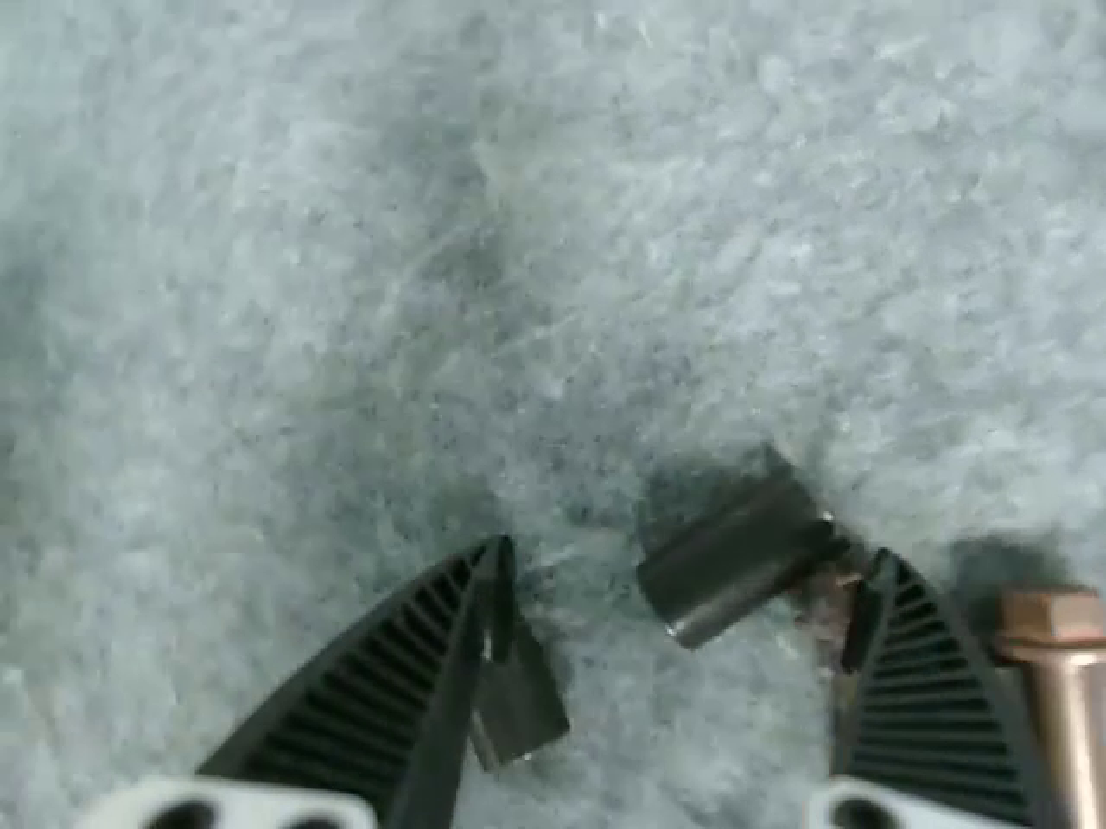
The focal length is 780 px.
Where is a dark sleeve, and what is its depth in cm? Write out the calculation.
Position in the image: (735, 550)
Edges: (651, 607), (813, 504)
Size in pixels = sqrt((813 - 651)^2 + (607 - 504)^2) = 192 px
Physical size: about 3.2 cm
Depth = focal length * physical size / size in pixels = 780 * 3.2 / 192 = 13.0 cm
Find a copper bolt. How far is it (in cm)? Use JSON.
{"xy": [1044, 665], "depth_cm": 11.4}
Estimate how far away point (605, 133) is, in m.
0.162
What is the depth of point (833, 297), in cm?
14.2
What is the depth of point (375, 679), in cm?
9.4
